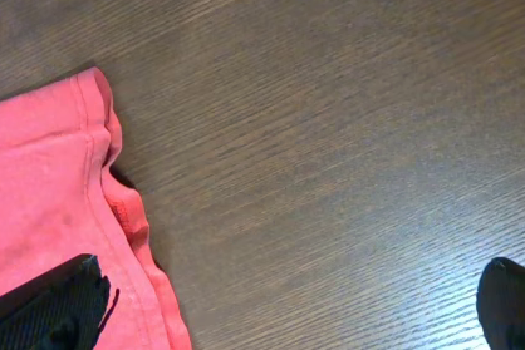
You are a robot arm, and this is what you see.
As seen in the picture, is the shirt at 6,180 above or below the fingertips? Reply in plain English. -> In the picture, the shirt at 6,180 is above the fingertips.
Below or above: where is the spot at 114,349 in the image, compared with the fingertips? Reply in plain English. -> The spot at 114,349 appears below the fingertips in the image.
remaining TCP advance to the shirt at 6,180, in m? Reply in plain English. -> The approach depth from the fingertips to the shirt at 6,180 is about 0.154 meters.
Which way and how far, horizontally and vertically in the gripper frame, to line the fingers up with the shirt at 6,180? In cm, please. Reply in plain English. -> The in-plane displacement from the gripper axis to the shirt at 6,180 amounts to 18.8 centimeters left and 7.0 centimeters down.
